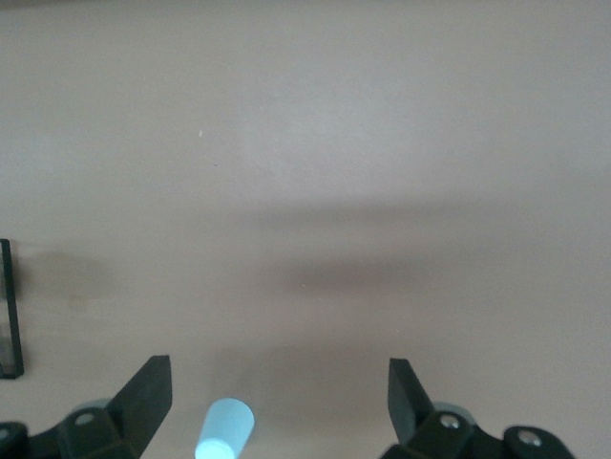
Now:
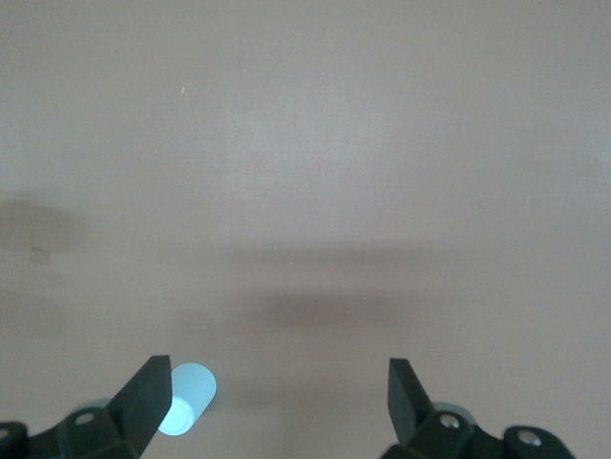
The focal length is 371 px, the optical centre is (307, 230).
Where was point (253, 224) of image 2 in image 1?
[280, 262]
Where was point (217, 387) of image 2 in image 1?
[254, 422]
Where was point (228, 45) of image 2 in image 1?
[243, 83]
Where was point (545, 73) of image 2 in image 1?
[585, 85]
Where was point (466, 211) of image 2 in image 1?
[501, 238]
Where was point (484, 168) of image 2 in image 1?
[519, 192]
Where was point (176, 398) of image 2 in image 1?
[216, 441]
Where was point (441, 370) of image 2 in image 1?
[480, 398]
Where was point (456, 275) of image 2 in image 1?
[492, 304]
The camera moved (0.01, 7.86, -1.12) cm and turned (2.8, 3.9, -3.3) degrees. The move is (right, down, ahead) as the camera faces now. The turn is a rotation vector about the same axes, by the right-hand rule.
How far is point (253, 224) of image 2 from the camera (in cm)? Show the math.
In image 1: (280, 262)
Lens distortion: small
Without the rotation = (280, 262) rotated by (-2.8, -3.9, 3.3) degrees = (252, 278)
Parallax in y = 278 - 224 = 54 px
Pixels from centre = 278 - 230 = 48 px
Depth = (focal length · move down - pixels from centre · move ahead) / parallax = (371 · 7.86 - 48 · (-1.12)) / 54 = (2916.06 - (-53.76)) / 54 = 2969.82 / 54 = 55.0 cm
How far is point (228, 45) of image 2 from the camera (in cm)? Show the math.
In image 1: (243, 83)
Lens distortion: small
Without the rotation = (243, 83) rotated by (-2.8, -3.9, 3.3) degrees = (226, 98)
Parallax in y = 98 - 45 = 53 px
Pixels from centre = 98 - 230 = -132 px
Depth = (focal length · move down - pixels from centre · move ahead) / parallax = (371 · 7.86 - (-132) · (-1.12)) / 53 = (2916.06 - 147.84) / 53 = 2768.22 / 53 = 52.2 cm
